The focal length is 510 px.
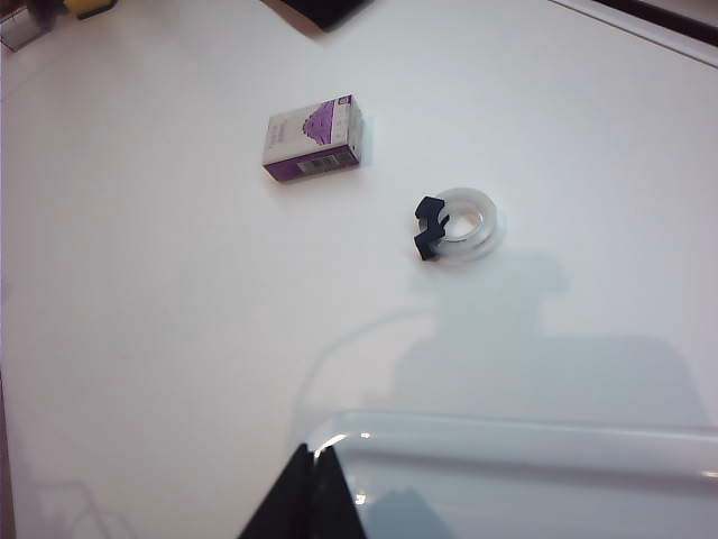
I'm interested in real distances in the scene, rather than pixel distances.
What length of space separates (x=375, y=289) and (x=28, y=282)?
0.360 metres

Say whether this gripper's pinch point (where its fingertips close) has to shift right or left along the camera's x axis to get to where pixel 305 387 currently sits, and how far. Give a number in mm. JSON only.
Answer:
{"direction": "left", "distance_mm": 28}

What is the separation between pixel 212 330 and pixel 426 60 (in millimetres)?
283

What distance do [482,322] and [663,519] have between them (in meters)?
0.124

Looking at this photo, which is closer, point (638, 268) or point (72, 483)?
point (638, 268)

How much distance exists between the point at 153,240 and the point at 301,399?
22.5cm

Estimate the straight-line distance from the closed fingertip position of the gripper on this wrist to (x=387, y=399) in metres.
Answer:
0.201

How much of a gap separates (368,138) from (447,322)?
7.16 inches

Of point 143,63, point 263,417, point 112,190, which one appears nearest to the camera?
point 263,417

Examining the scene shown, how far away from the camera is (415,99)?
416 millimetres

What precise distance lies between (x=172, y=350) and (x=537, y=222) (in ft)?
0.882

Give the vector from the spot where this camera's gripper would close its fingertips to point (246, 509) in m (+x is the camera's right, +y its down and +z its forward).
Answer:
(-0.058, 0.099, 0.194)

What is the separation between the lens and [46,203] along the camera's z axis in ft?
1.806

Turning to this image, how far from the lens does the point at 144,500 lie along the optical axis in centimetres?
31.7

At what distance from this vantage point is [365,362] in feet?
1.015

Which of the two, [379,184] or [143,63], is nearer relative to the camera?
[379,184]

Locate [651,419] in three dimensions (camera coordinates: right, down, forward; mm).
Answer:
(132, 70, 238)

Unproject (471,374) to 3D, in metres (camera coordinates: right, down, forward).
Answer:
(0.058, 0.059, 0.281)

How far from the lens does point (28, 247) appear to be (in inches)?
20.41

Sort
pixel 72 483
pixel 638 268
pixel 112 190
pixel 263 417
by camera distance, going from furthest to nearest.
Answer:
pixel 112 190 > pixel 72 483 > pixel 263 417 > pixel 638 268

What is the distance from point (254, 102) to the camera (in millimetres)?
501

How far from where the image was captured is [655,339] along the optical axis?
255 mm

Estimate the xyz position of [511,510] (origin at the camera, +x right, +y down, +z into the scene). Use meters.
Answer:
(0.064, 0.106, 0.224)

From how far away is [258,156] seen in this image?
455 mm

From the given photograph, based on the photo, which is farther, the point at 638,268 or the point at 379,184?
the point at 379,184

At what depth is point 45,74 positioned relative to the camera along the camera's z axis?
74.3cm

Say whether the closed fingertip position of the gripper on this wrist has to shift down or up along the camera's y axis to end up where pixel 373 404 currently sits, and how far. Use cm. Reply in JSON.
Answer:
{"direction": "down", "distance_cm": 4.1}
